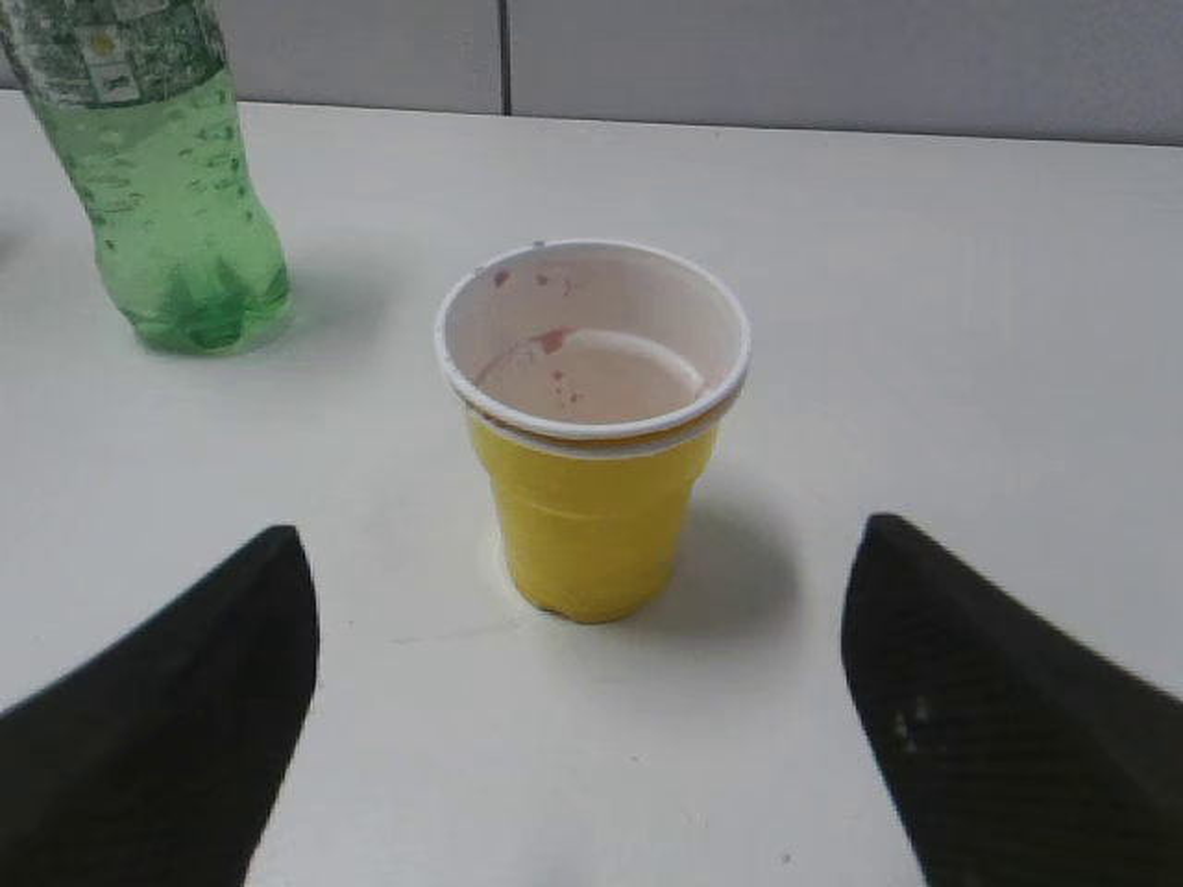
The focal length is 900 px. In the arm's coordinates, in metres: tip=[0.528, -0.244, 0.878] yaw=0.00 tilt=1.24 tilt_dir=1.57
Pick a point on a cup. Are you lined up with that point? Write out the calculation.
Cup: at (594, 355)
Spot straight below the gripper: below the image
Error right in the image ≈ 0.004 m
Error up in the image ≈ 0.118 m
Image right, in the arm's axes = (cos(yaw), sin(yaw)) = (cos(0.00), sin(0.00)) = (1.000, 0.000)
Image up, in the arm's axes = (-sin(yaw), cos(yaw)) = (0.000, 1.000)
Move = error right × image right + error up × image up = 0.004 × (1.000, 0.000) + 0.118 × (0.000, 1.000) = (0.004, 0.118) m
Goal = tip + move = (0.528, -0.244) + (0.004, 0.118) = (0.532, -0.126) m
Length of the move = √(0.004² + 0.118²) = 0.118 m
Lined up (within 0.02 m)? 0.118 ≥ 0.02, so no
